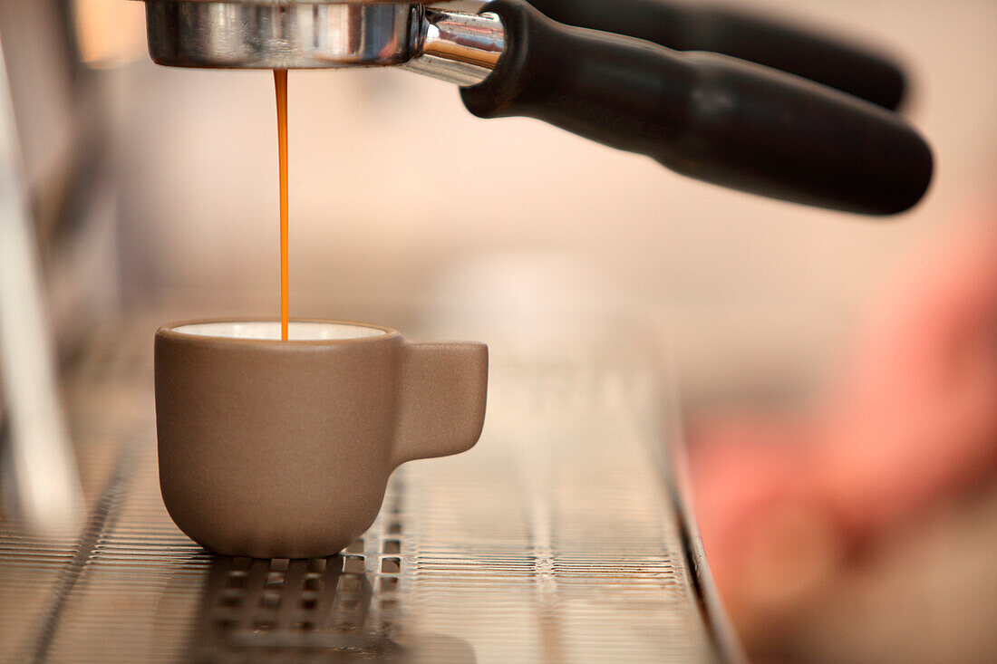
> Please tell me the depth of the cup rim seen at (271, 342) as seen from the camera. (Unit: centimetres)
About 41.5 cm.
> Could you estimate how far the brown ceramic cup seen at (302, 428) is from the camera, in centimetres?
About 41.9 cm.
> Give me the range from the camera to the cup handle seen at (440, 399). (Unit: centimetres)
About 45.1 cm.
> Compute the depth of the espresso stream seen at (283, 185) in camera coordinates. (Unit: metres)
About 0.441 m.
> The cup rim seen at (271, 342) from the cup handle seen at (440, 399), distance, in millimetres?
About 56 mm.
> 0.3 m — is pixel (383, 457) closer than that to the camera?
No.
